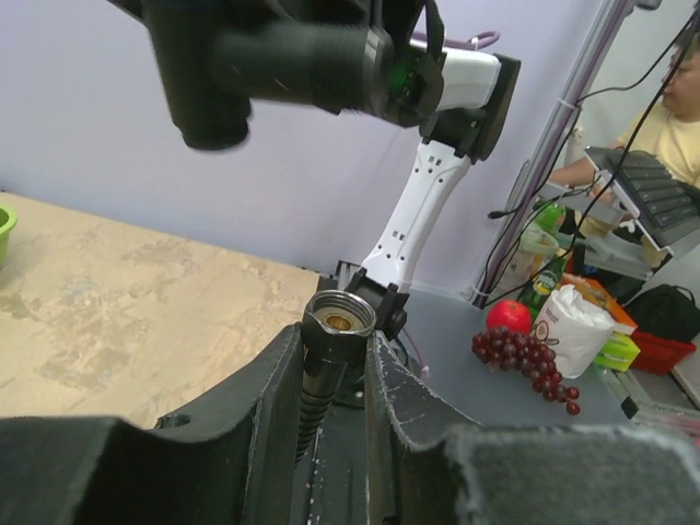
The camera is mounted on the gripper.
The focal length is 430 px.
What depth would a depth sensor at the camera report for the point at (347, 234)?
Around 34.3 inches.
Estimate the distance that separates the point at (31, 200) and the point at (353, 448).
Approximately 29.8 inches.
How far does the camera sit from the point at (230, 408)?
Roughly 3.1 inches.
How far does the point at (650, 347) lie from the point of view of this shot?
Estimated at 90.0 inches.
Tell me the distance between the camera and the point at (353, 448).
Approximately 20.1 inches.
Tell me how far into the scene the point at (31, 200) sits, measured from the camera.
The point at (31, 200) sits about 31.4 inches away.
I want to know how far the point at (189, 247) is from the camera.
Estimated at 31.7 inches.
